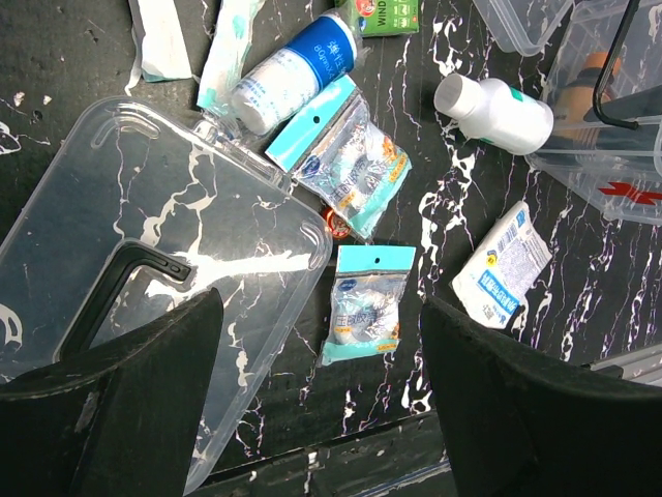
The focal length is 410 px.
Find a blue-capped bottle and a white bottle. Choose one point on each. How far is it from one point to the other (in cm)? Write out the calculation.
Blue-capped bottle: at (295, 70), depth ≈ 22.7 cm
White bottle: at (495, 113), depth ≈ 29.9 cm
Offset across the image ≈ 14.4 cm
Depth offset = 29.9 - 22.7 = 7.2 cm
Total distance = √(offset across the image² + depth offset²) = √(14.4² + 7.2²) = 16.1 cm
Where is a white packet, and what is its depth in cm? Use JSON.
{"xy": [504, 267], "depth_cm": 38.1}
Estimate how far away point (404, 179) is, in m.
0.324
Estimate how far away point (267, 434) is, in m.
0.316
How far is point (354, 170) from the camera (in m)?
0.281
